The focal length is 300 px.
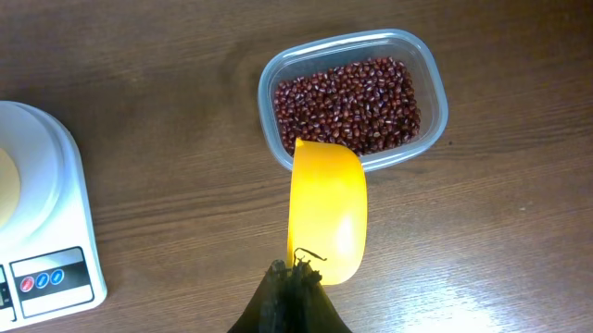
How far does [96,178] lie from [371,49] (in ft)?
1.02

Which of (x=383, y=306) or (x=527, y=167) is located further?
(x=527, y=167)

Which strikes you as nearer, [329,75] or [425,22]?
[329,75]

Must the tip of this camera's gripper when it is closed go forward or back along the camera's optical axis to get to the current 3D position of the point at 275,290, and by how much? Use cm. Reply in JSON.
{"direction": "back", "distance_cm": 2.3}

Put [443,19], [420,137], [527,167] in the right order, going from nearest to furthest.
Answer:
1. [420,137]
2. [527,167]
3. [443,19]

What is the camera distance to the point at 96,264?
0.29m

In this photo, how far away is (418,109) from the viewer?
290mm

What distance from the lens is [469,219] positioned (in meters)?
0.33

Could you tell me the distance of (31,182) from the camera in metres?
0.28

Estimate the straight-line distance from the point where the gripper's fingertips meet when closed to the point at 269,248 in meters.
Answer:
0.23

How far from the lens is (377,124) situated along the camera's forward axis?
28.9 cm

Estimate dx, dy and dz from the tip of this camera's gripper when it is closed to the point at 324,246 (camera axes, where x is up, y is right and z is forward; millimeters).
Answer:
(7, 11, 9)

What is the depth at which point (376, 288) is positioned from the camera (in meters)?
0.31

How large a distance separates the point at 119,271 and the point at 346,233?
0.974 ft

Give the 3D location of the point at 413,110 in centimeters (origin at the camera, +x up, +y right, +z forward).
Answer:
(5.4, 11.6, 29.1)

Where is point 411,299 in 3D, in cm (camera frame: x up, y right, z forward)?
(-13.9, 12.3, 31.3)

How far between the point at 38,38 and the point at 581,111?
2.059 feet

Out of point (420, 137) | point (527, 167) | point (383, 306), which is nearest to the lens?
point (420, 137)

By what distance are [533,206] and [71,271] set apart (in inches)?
19.04

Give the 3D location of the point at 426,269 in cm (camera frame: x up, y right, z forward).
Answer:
(-11.0, 14.0, 31.7)

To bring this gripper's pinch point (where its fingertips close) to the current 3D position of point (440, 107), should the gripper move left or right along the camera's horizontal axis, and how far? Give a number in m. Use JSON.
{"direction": "right", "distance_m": 0.129}

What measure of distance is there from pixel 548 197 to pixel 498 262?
0.09 meters

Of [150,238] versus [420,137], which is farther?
[150,238]

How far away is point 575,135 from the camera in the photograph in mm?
341

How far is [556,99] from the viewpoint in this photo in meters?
0.35

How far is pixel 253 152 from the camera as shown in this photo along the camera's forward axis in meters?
0.33

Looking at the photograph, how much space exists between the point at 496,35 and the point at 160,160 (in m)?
0.41
